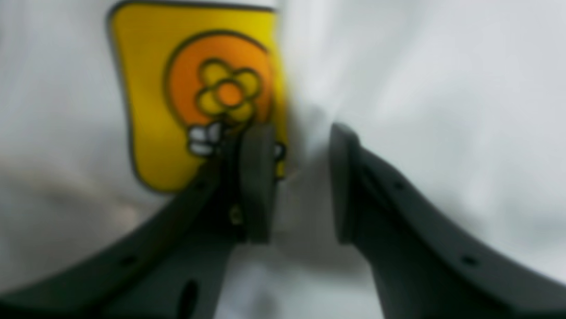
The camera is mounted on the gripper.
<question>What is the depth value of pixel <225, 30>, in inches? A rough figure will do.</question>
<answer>That's 5 in.</answer>
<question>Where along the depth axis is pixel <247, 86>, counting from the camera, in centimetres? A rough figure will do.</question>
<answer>Close to 13 cm.</answer>
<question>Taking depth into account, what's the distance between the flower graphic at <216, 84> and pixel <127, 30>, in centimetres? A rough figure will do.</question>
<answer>Around 4 cm.</answer>
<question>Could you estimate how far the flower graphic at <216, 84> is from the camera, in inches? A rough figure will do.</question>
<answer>I'd estimate 5 in.</answer>
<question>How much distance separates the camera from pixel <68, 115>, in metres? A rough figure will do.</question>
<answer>Approximately 0.13 m.</answer>
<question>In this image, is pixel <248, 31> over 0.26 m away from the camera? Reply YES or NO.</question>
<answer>NO</answer>
